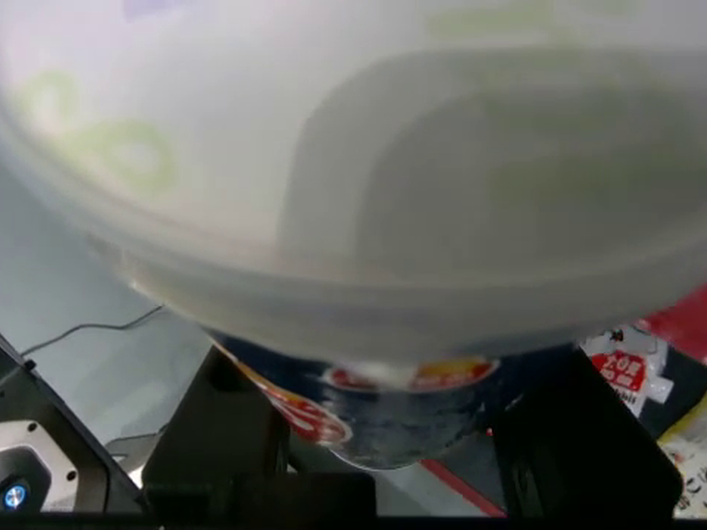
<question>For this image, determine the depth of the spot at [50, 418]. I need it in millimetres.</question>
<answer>It's roughly 459 mm from the lens.</answer>
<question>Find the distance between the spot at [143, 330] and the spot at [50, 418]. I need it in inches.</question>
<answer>Approximately 33.1 in.</answer>
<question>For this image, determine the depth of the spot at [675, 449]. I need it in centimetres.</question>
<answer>About 57.0 cm.</answer>
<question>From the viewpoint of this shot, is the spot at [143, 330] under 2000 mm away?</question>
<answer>Yes</answer>
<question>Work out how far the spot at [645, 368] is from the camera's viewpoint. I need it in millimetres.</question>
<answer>The depth is 593 mm.</answer>
